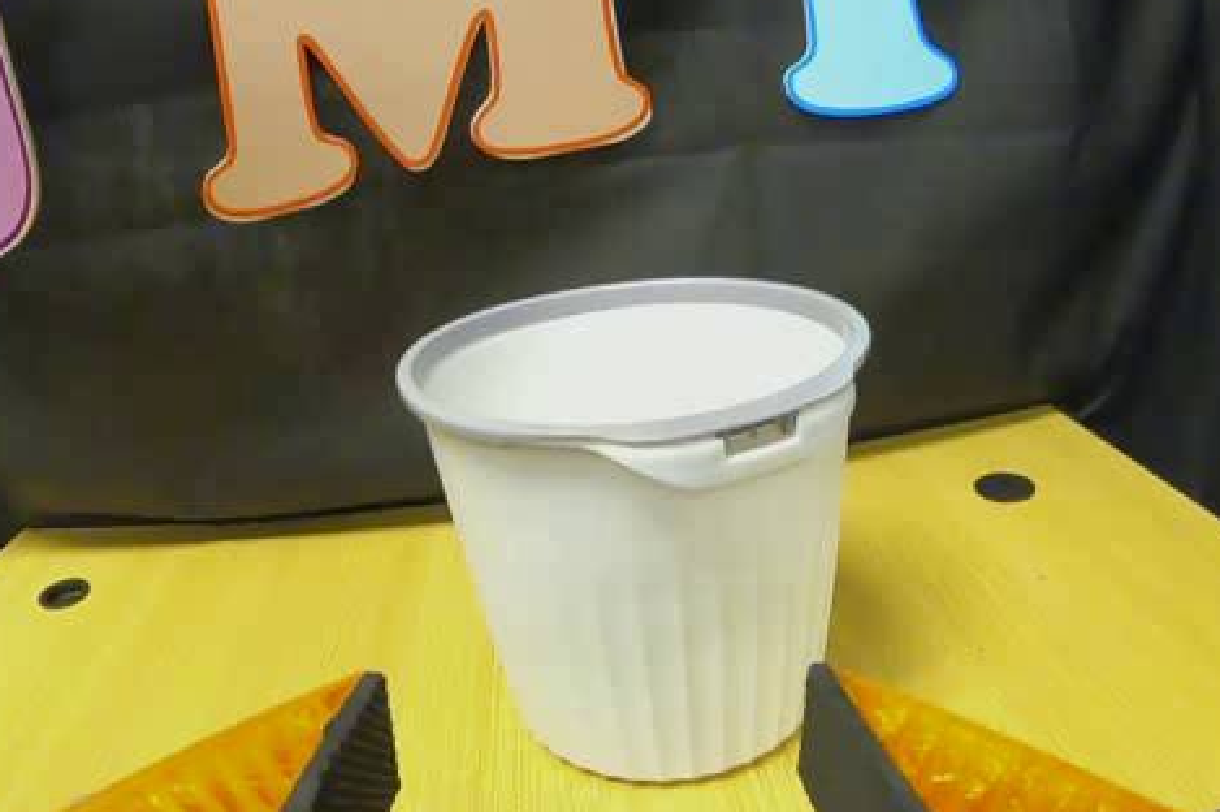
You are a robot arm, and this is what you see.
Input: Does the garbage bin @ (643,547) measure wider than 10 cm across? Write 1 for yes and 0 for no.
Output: 1
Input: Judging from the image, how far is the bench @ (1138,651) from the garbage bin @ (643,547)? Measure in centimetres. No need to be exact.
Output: 36 cm
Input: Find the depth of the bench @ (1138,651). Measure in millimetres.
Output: 410 mm
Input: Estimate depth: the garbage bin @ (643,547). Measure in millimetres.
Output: 322 mm
